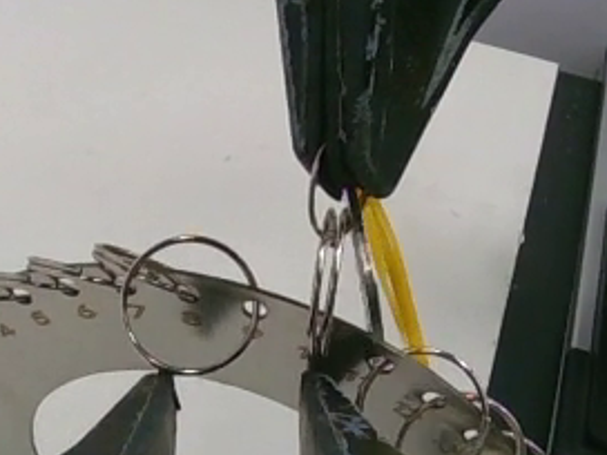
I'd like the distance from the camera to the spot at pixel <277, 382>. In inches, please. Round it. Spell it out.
six inches
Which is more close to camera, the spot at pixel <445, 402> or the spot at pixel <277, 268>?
the spot at pixel <445, 402>
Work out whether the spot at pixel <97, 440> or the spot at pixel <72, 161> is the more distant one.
the spot at pixel <72, 161>
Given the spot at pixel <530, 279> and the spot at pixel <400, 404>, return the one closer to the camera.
the spot at pixel <400, 404>
